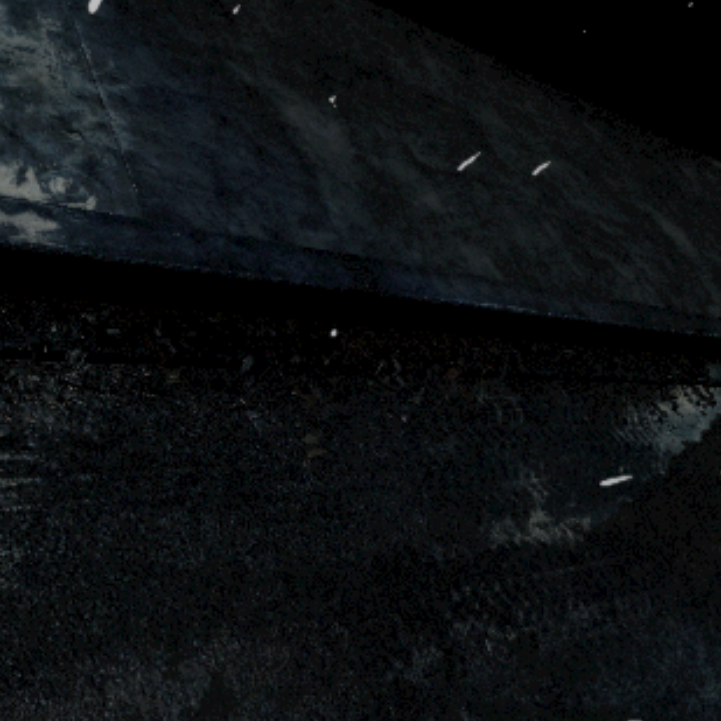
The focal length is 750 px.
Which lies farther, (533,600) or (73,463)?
(533,600)

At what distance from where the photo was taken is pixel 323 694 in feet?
9.94

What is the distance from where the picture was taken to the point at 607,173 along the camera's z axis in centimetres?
879

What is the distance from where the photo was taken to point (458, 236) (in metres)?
5.80

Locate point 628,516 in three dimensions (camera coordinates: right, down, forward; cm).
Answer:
(188, 110, 492)

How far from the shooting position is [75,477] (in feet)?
10.6

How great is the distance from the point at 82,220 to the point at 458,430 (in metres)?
2.34

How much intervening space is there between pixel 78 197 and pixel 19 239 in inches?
19.9

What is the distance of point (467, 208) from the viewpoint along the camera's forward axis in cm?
621

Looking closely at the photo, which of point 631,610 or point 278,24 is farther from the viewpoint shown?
point 278,24

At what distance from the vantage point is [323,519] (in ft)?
12.0

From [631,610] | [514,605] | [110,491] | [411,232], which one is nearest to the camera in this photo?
[110,491]

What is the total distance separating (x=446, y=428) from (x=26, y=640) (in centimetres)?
263

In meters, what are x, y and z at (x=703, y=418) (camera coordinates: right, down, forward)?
(3.17, 0.54, 6.50)

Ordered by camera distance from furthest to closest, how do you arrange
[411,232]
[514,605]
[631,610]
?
1. [411,232]
2. [631,610]
3. [514,605]

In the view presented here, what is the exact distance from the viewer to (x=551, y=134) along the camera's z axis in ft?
28.3

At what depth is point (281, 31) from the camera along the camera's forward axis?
21.6ft

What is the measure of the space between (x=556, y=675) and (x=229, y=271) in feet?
8.99

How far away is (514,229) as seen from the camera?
641 centimetres

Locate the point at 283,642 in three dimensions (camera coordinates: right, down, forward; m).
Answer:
(-0.31, 1.21, 3.12)

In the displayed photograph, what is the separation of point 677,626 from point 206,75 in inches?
189

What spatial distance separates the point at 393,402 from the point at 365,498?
0.81 meters

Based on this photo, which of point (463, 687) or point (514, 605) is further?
point (514, 605)
